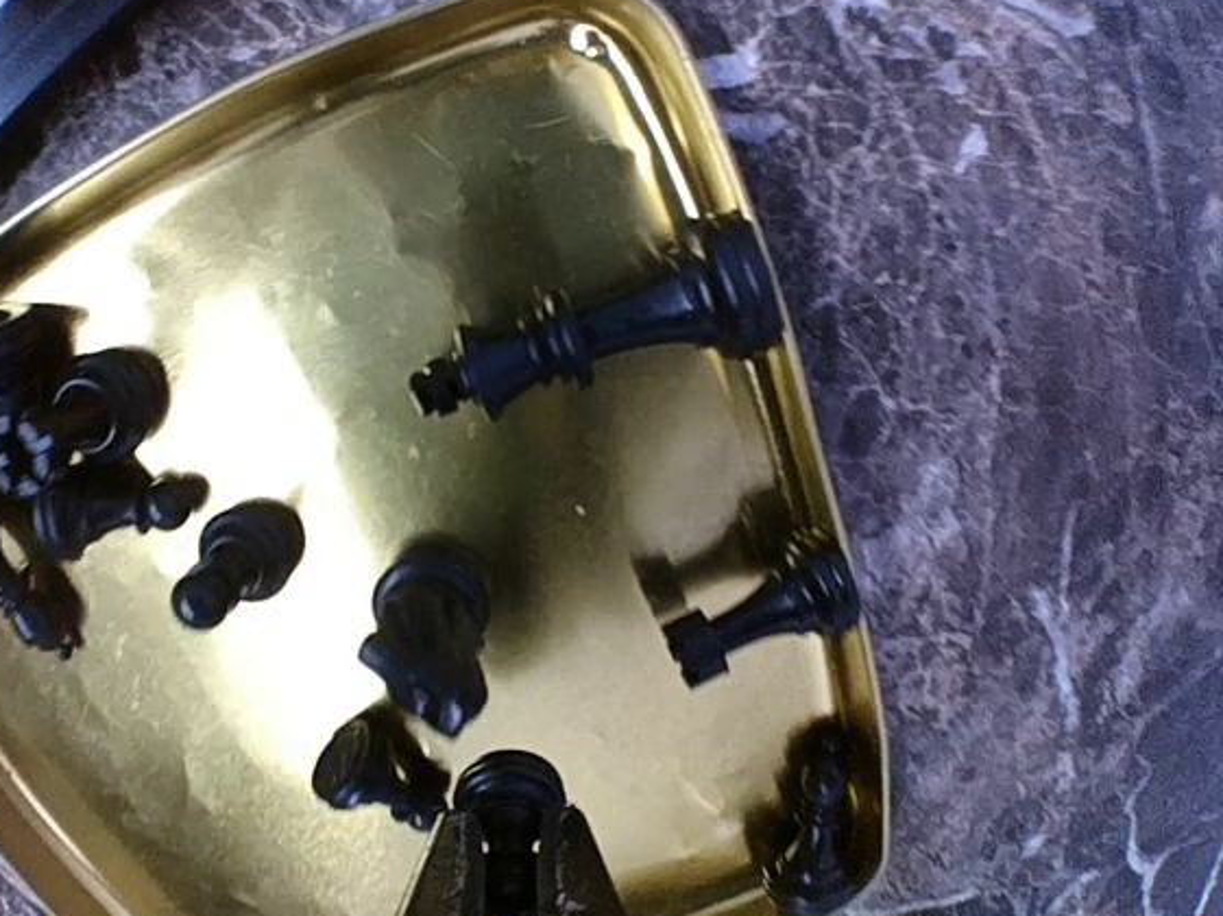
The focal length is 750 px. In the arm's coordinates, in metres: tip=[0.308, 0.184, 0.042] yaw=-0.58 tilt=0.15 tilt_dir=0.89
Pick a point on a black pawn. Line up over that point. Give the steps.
Black pawn: pixel (251, 541)
Where the gripper would land: (508, 841)
Gap right in the image ≈ -0.037 m
Gap up in the image ≈ 0.035 m
Image right, in the arm's axes = (cos(yaw), sin(yaw)) = (cos(-0.58), sin(-0.58)) = (0.836, -0.548)
Image up, in the arm's axes = (-sin(yaw), cos(yaw)) = (0.548, 0.836)
Move = gap right · image right + gap up · image up = -0.037 · (0.836, -0.548) + 0.035 · (0.548, 0.836) = (-0.012, 0.050) m
Target = tip + move = (0.308, 0.184) + (-0.012, 0.050) = (0.296, 0.234) m
Length of the move = √((-0.012)² + 0.050²) = 0.051 m
Lined up already (within 0.02 m)? 0.051 ≥ 0.02, so no
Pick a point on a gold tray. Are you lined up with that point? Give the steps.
Gold tray: pixel (498, 145)
Where the gripper would land: (508, 841)
Gap right in the image ≈ -0.001 m
Gap up in the image ≈ 0.090 m
Image right, in the arm's axes = (cos(yaw), sin(yaw)) = (cos(-0.58), sin(-0.58)) = (0.836, -0.548)
Image up, in the arm's axes = (-sin(yaw), cos(yaw)) = (0.548, 0.836)
Move = gap right · image right + gap up · image up = -0.001 · (0.836, -0.548) + 0.090 · (0.548, 0.836) = (0.048, 0.076) m
Target = tip + move = (0.308, 0.184) + (0.048, 0.076) = (0.356, 0.260) m
Length of the move = √(0.048² + 0.076²) = 0.090 m
Lined up (within 0.02 m)? 0.090 ≥ 0.02, so no
